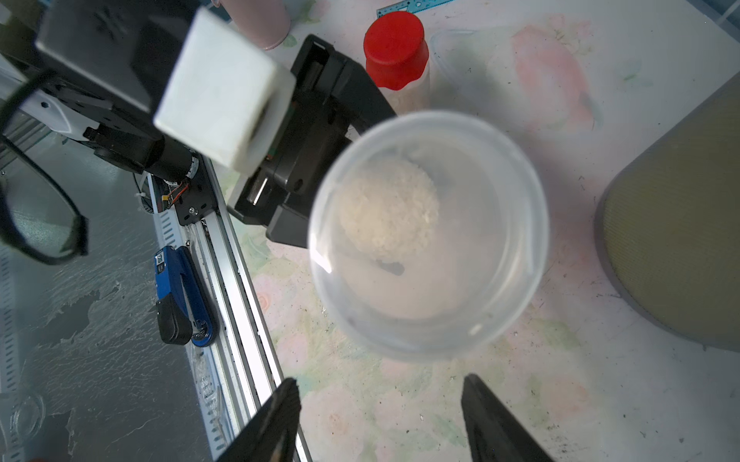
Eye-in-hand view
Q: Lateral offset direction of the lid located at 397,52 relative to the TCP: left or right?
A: Right for the lid located at 397,52.
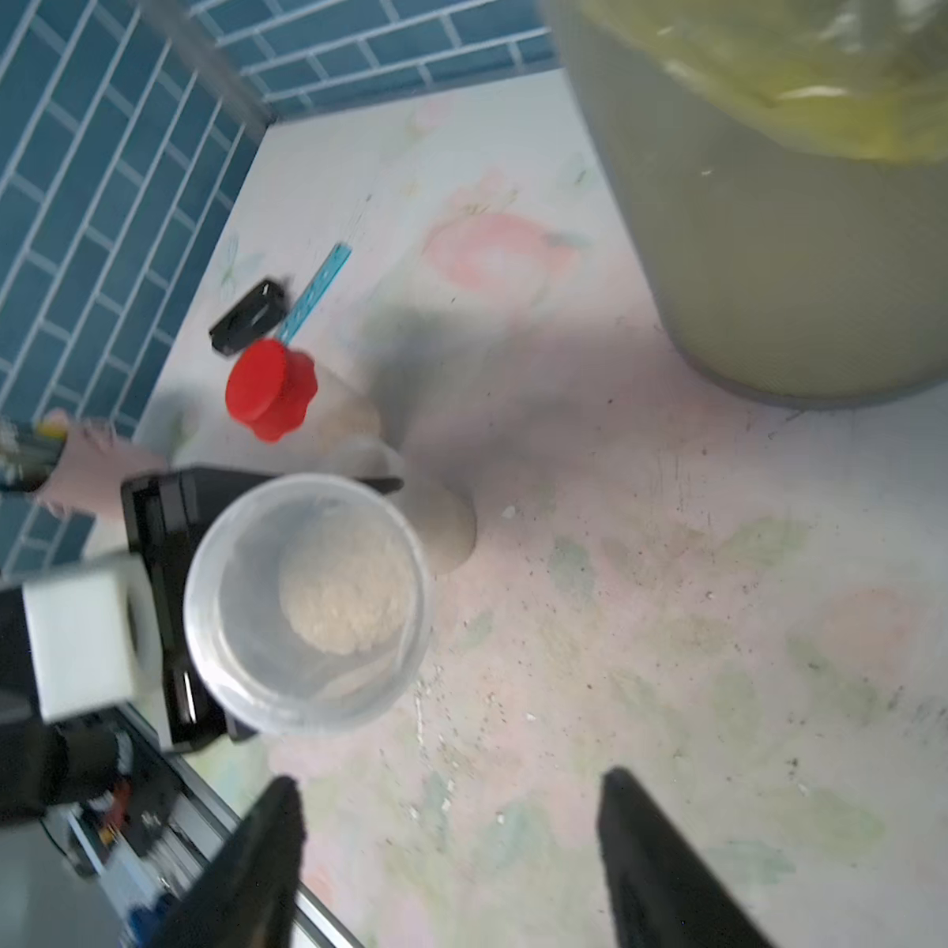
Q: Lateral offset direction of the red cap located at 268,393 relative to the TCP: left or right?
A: Left for the red cap located at 268,393.
